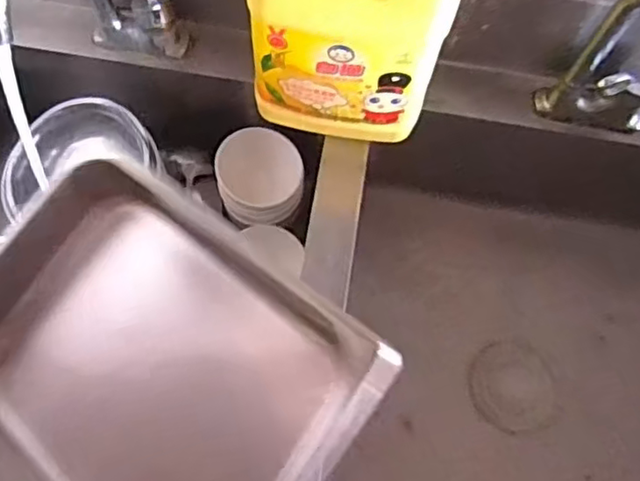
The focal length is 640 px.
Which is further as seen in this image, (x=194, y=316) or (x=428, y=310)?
(x=428, y=310)

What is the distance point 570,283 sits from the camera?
0.931 metres

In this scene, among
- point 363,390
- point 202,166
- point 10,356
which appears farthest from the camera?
point 202,166

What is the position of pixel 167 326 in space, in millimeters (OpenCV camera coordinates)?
(-143, 76, 597)

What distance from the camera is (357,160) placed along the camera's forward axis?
0.727 m

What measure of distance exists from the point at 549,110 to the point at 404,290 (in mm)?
300

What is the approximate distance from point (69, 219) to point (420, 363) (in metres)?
0.509

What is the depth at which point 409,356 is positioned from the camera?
2.917ft

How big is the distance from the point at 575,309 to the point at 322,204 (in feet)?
1.402

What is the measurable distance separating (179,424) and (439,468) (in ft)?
1.344

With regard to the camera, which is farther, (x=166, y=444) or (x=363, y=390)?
(x=166, y=444)

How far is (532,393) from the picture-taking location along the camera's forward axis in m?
0.899

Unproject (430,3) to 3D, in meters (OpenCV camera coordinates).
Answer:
(0.092, -0.202, 0.526)

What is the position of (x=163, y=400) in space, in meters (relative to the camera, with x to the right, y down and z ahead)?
(-0.143, 0.140, 0.591)

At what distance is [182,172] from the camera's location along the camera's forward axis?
0.853m

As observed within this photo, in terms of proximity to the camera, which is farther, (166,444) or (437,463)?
(437,463)

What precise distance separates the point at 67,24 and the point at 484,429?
0.750 meters

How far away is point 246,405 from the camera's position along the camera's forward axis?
1.939 ft

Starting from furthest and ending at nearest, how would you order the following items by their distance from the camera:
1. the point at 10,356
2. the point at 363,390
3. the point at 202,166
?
the point at 202,166
the point at 10,356
the point at 363,390

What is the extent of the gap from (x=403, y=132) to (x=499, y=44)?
0.160m

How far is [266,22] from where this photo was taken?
0.561 m

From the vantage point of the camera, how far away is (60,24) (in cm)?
76.2

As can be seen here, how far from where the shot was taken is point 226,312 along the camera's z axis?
1.962 ft
